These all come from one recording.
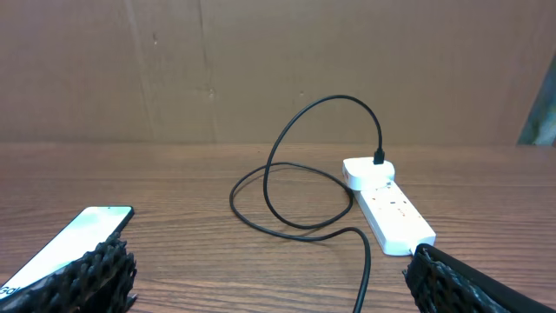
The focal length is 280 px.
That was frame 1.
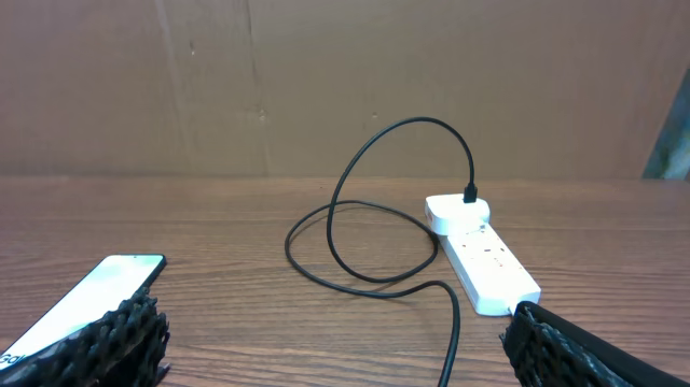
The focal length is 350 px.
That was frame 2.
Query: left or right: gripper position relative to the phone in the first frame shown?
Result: Right
